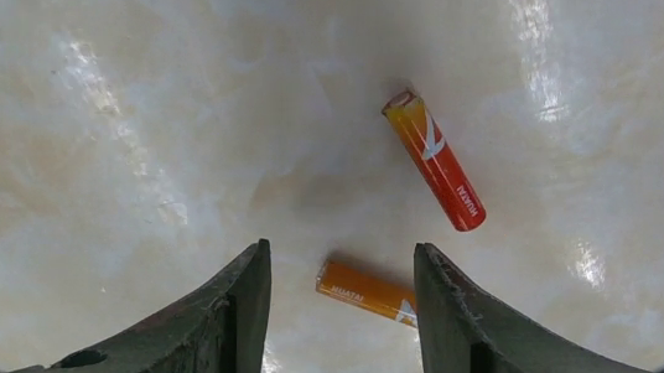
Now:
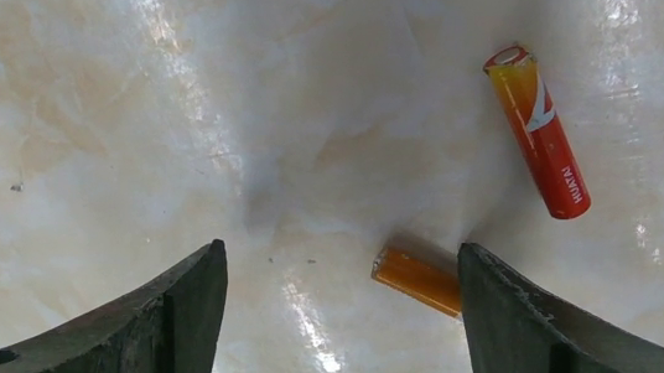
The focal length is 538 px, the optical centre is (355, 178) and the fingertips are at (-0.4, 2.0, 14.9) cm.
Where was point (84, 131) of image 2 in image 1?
[37, 195]
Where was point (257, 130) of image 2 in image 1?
[196, 179]
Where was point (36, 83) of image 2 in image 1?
out of view
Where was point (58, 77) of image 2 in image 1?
[10, 147]
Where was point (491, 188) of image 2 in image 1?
[404, 211]
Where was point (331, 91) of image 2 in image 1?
[258, 140]
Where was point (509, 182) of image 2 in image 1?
[418, 204]
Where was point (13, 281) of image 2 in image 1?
out of view
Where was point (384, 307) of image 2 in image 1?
[326, 328]
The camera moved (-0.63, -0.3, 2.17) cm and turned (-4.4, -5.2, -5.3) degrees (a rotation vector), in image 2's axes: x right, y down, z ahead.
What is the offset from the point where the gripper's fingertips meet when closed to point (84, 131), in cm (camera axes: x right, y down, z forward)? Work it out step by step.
Same point in image 1: (37, 195)
Lens distortion: small, but there's too little parallax to triangulate reliably
Depth ≈ 14.9 cm
Right of the camera = (x - centre x) × depth / focal length = (84 - 355) × 14.9 / 538 = -7.5 cm
Down from the camera = (y - centre y) × depth / focal length = (131 - 178) × 14.9 / 538 = -1.3 cm
From the fingertips = (right, down, depth) - fingertips = (-7.5, -1.3, 14.9) - (-0.4, 2.0, 14.9) = (-7.1, -3.3, 0.0) cm
Would the fingertips close on that exact spot? no
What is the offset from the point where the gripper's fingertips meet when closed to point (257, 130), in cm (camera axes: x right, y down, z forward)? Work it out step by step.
Same point in image 1: (196, 179)
Lens distortion: small
Without the rotation = (196, 179) rotated by (4.4, 5.2, 5.3) degrees = (250, 126)
Shift in x = 250 - 257 = -7 px, too small to triangulate
Depth ≈ 14.0 cm
Right of the camera = (x - centre x) × depth / focal length = (257 - 355) × 14.0 / 538 = -2.6 cm
Down from the camera = (y - centre y) × depth / focal length = (130 - 178) × 14.0 / 538 = -1.2 cm
From the fingertips = (right, down, depth) - fingertips = (-2.6, -1.2, 14.0) - (-0.4, 2.0, 14.9) = (-2.2, -3.2, -0.9) cm
Would the fingertips close on that exact spot? no
